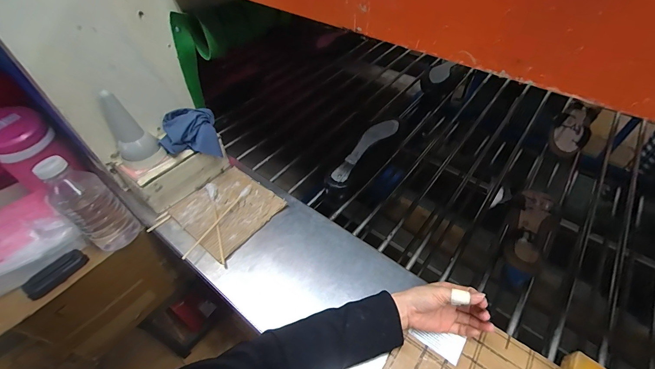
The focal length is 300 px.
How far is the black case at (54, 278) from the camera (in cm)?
60.9
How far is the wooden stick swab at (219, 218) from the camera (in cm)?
60.7
